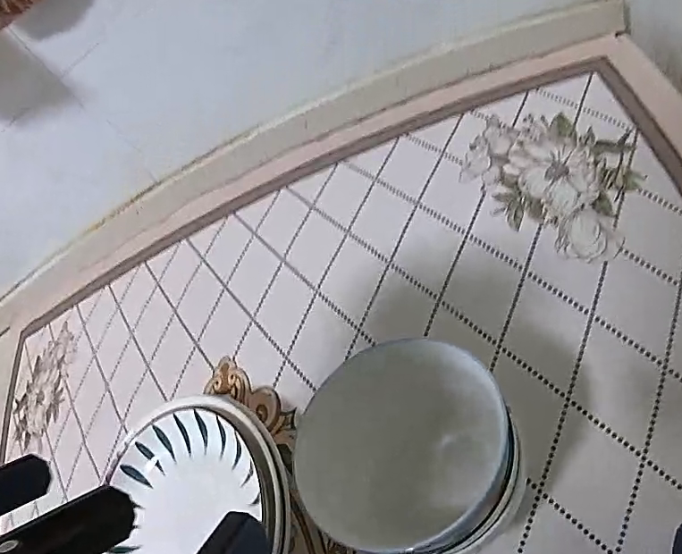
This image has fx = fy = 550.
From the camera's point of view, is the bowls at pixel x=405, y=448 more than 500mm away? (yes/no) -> No.
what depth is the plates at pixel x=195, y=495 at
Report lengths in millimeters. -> Roughly 396mm from the viewpoint.
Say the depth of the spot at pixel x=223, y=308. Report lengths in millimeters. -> 521mm, roughly.
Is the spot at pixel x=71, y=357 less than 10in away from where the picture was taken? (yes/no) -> No.
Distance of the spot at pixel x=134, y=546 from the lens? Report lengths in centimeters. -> About 39.1cm from the camera.
